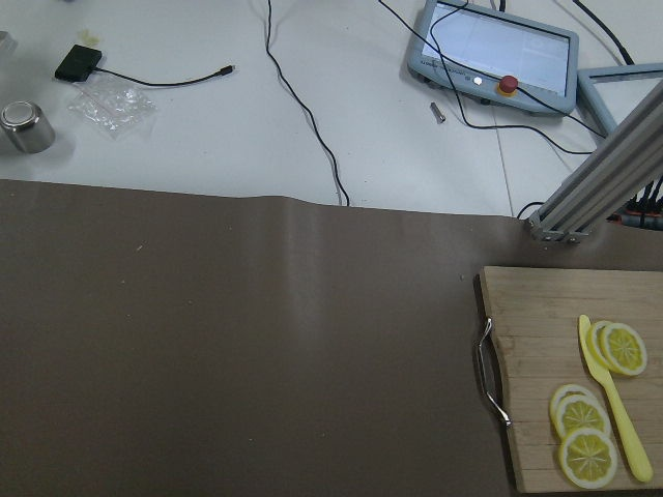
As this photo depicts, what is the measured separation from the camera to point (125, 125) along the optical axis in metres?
0.742

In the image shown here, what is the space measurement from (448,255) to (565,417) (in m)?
0.213

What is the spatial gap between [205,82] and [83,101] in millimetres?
192

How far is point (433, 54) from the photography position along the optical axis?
85.2cm

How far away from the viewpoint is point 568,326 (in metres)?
0.544

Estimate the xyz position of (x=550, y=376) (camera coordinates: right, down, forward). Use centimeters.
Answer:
(23.4, 13.4, 51.5)

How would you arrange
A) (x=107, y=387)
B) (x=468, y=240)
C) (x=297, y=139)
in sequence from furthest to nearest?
(x=297, y=139) → (x=468, y=240) → (x=107, y=387)

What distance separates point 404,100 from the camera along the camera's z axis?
83.8 centimetres

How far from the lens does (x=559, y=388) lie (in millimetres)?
508

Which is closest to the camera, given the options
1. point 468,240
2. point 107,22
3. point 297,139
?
point 468,240

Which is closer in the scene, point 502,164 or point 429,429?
point 429,429

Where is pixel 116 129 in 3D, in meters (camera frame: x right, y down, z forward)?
(-0.329, -0.186, 0.737)

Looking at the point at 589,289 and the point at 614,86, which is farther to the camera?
the point at 614,86

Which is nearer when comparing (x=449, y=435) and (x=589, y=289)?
(x=449, y=435)

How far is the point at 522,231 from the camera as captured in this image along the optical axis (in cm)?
60.7

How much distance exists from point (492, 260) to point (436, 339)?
12.8 centimetres

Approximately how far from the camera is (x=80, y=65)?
0.770 meters

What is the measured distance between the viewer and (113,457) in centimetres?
44.5

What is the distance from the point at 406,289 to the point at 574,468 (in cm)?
24.3

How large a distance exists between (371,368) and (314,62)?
577mm

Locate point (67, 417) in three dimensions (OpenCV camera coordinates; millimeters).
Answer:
(-250, 158, 455)

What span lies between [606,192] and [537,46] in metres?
0.507

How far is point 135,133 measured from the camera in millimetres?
738
